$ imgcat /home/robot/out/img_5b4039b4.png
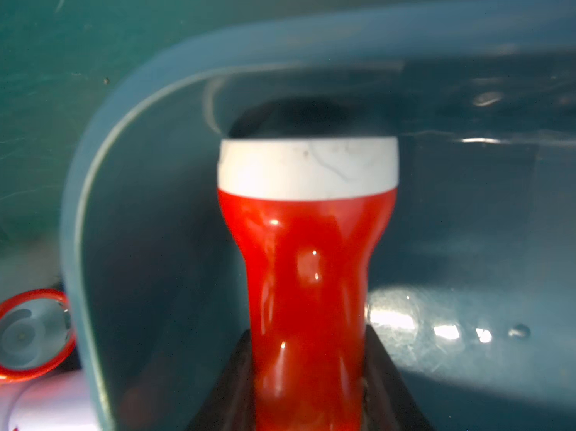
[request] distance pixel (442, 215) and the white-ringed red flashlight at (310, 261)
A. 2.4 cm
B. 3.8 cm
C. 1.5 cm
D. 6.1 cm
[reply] D.
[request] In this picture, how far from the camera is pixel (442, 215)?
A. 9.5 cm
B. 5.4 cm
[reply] A.
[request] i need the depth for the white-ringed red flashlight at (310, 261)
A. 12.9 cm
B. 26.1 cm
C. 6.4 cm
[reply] C.
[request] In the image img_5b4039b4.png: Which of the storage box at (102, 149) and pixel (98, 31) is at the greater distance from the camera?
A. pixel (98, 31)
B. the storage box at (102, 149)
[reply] A.
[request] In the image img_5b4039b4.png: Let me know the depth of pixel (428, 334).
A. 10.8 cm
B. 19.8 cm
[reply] A.
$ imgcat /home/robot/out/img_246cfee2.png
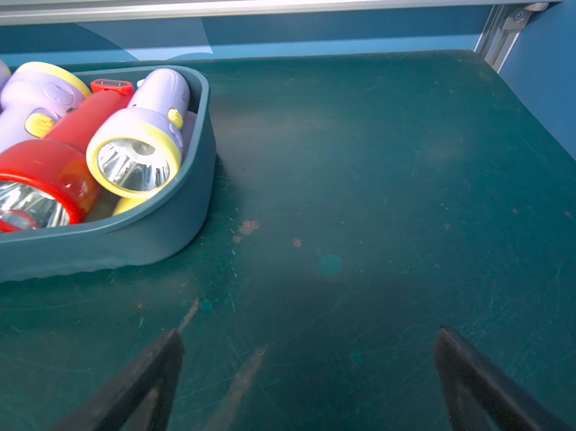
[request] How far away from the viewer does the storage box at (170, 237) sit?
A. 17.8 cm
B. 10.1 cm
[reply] A.
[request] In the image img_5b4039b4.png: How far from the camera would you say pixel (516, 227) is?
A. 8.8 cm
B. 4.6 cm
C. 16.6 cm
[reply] A.
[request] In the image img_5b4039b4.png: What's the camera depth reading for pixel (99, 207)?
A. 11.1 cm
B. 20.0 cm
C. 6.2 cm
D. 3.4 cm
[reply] C.
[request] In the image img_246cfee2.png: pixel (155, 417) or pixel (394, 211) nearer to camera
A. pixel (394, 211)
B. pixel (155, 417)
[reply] B.
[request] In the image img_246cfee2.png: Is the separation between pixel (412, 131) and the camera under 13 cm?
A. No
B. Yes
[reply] A.
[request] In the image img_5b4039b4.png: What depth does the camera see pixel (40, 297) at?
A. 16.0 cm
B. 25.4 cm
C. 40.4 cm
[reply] A.
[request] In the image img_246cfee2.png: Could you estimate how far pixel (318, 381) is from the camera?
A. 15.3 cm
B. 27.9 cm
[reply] A.
